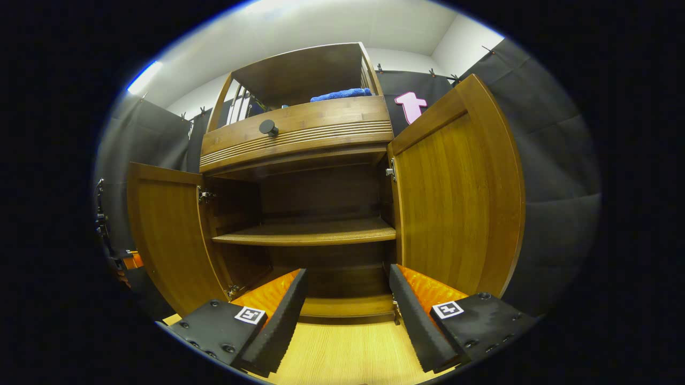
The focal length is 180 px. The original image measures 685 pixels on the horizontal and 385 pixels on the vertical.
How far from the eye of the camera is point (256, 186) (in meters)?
0.70

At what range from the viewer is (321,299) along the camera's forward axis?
20.90 inches

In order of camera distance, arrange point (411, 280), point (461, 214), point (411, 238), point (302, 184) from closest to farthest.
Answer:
point (411, 280)
point (461, 214)
point (411, 238)
point (302, 184)

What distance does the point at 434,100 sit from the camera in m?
0.76

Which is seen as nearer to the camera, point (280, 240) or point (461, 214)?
point (461, 214)

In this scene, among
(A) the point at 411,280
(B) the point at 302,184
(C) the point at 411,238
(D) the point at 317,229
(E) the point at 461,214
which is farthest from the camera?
(B) the point at 302,184

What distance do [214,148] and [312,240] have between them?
395mm

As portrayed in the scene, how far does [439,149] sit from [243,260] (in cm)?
67.9

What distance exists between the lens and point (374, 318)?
449 millimetres

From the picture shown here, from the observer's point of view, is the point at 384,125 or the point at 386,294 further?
the point at 386,294

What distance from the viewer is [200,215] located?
1.167 ft

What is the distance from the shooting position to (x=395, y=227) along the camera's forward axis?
395mm

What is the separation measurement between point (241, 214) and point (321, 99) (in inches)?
20.78

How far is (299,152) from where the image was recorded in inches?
14.32

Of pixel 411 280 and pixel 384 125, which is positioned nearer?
pixel 411 280

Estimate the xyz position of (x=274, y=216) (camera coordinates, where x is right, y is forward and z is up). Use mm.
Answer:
(-313, 728, -104)

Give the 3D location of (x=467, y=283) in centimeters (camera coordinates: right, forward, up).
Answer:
(13.3, 12.5, -10.5)

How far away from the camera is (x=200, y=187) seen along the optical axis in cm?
36.3

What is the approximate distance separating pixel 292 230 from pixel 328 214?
233 millimetres

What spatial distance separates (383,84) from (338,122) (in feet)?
2.47

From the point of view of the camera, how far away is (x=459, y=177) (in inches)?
5.83

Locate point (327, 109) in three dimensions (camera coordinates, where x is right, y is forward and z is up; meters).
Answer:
(-0.038, 0.362, 0.237)

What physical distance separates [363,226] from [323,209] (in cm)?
27.8
